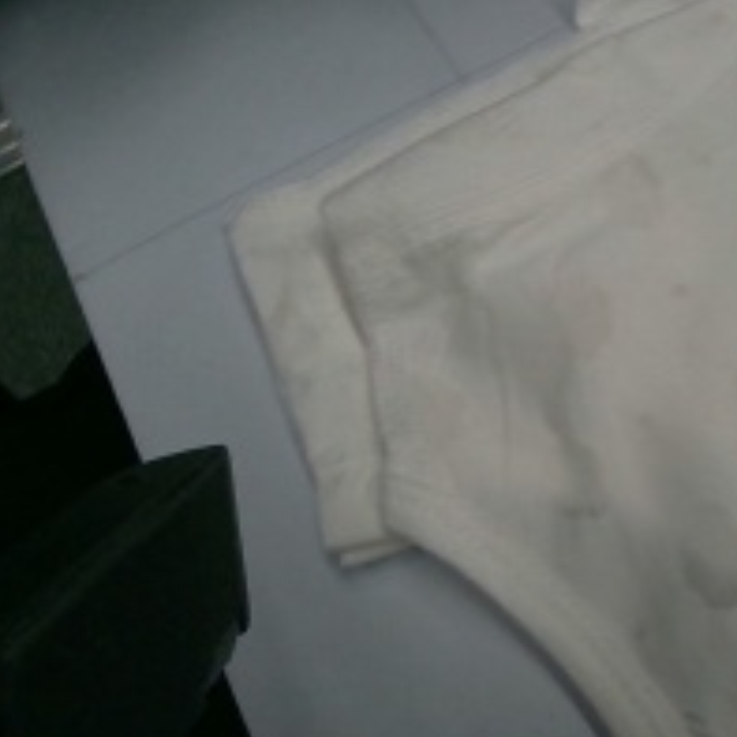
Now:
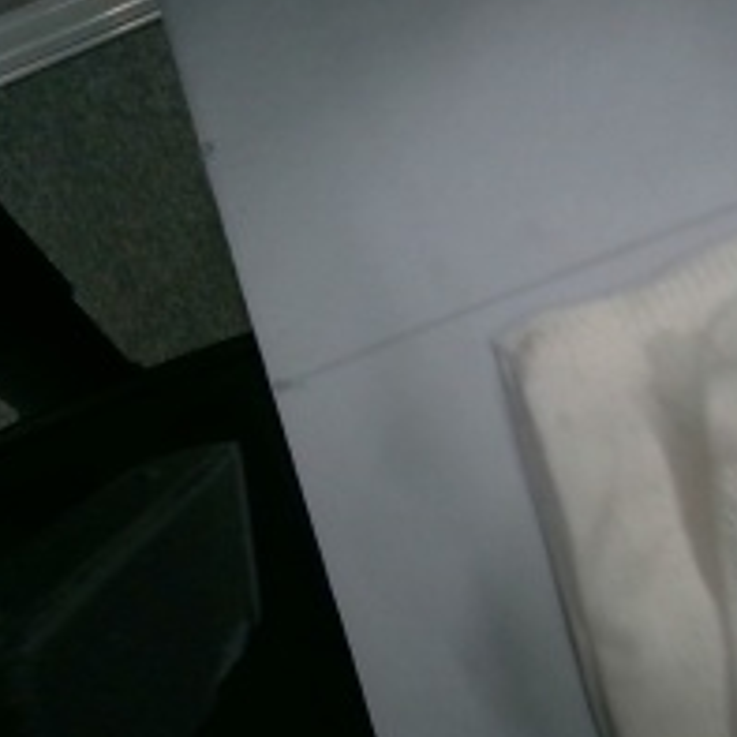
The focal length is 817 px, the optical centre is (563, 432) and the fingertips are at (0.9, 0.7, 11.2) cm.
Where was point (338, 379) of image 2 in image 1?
[120, 267]
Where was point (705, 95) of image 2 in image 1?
[361, 53]
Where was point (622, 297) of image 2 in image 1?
[303, 180]
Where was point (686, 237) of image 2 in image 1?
[347, 139]
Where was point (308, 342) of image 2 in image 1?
[98, 246]
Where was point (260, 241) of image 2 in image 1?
[63, 188]
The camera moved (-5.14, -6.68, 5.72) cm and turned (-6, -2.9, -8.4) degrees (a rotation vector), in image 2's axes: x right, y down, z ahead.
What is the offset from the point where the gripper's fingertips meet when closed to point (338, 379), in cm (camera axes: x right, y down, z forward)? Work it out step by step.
In image 1: (120, 267)
Lens distortion: small
Without the rotation = (120, 267) rotated by (6, 2.9, 8.4) degrees = (194, 120)
Parallax in y = 120 - 379 = -259 px
Pixels from centre = 120 - 432 = -312 px
Depth = (focal length × move down - pixels from centre × move ahead) / parallax = (817 × (-6.68) - (-312) × 5.72) / (-259) = (-5457.56 - (-1784.64)) / (-259) = -3672.92 / (-259) = 14.2 cm
Right of the camera = (x - centre x) × depth / focal length = (338 - 563) × 14.2 / 817 = -3.9 cm
Down from the camera = (y - centre y) × depth / focal length = (379 - 432) × 14.2 / 817 = -0.9 cm
From the fingertips = (right, down, depth) - fingertips = (-3.9, -0.9, 14.2) - (0.9, 0.7, 11.2) = (-4.8, -1.6, 3.0) cm
Would closing now pinch that exact spot? no
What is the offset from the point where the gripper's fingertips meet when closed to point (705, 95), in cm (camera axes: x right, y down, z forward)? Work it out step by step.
In image 1: (361, 53)
Lens distortion: small
Without the rotation = (361, 53) rotated by (6, 2.9, 8.4) degrees = (460, -76)
Parallax in x = 460 - 705 = -245 px
Pixels from centre = 460 - 563 = -103 px
Depth = (focal length × move right - pixels from centre × move ahead) / parallax = (817 × (-5.14) - (-103) × 5.72) / (-245) = (-4199.38 - (-589.16)) / (-245) = -3610.22 / (-245) = 14.7 cm
Right of the camera = (x - centre x) × depth / focal length = (705 - 563) × 14.7 / 817 = 2.6 cm
Down from the camera = (y - centre y) × depth / focal length = (95 - 432) × 14.7 / 817 = -6.1 cm
From the fingertips = (right, down, depth) - fingertips = (2.6, -6.1, 14.7) - (0.9, 0.7, 11.2) = (1.7, -6.8, 3.5) cm
Would closing now pinch that exact spot? no
